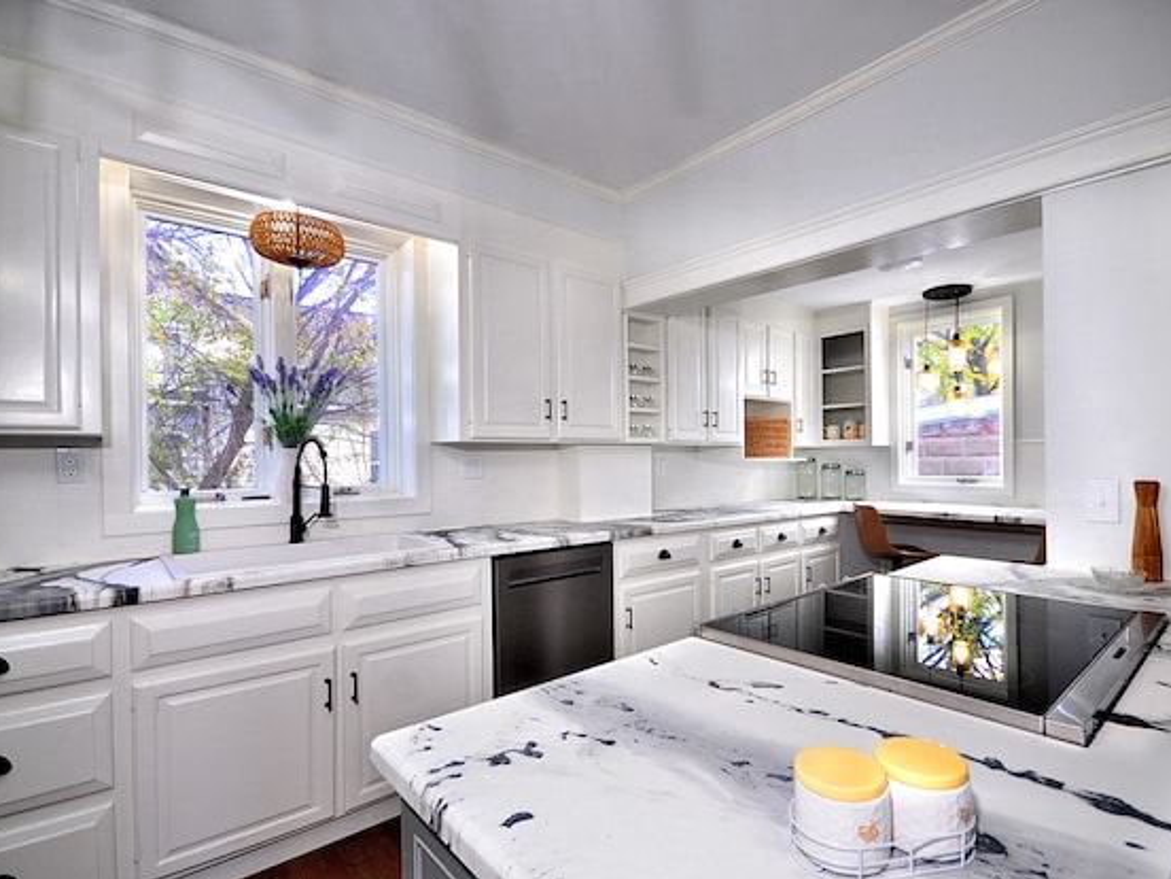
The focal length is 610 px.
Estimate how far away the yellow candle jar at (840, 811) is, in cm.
53.9
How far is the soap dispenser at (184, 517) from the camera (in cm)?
210.9
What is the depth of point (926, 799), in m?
0.55
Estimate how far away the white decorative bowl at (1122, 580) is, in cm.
159.9
